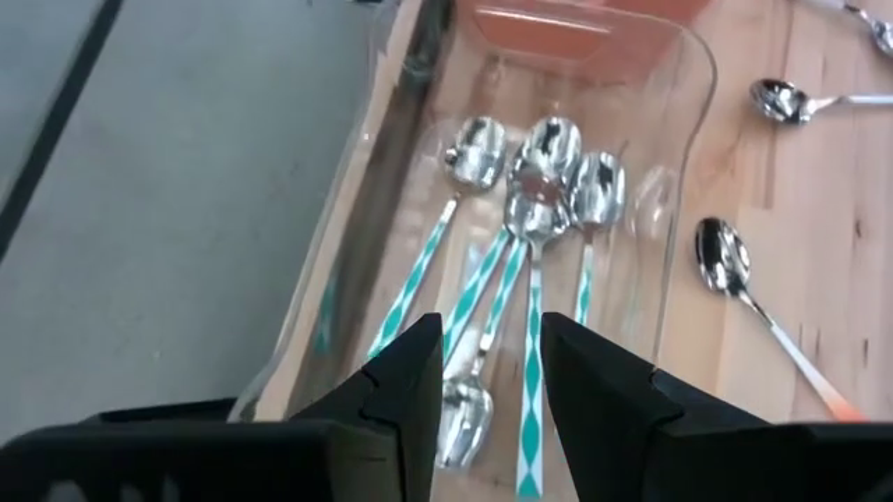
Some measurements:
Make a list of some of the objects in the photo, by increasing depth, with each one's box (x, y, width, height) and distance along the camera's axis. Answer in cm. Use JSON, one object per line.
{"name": "teal and white spoon", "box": [435, 240, 92, 230], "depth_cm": 26.3}
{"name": "silver spoon", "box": [695, 218, 171, 203], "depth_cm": 26.8}
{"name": "terracotta container", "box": [456, 0, 254, 84], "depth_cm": 28.3}
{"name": "silver spoon", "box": [568, 152, 58, 174], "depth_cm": 28.5}
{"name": "teal and white spoon", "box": [505, 178, 66, 321], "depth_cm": 28.6}
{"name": "silver spoon", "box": [509, 116, 73, 69], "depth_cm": 28.9}
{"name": "silver spoon", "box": [749, 79, 144, 45], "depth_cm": 29.4}
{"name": "silver spoon", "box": [368, 117, 140, 241], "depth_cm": 30.1}
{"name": "clear plastic tray", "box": [232, 0, 484, 501], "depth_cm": 32.3}

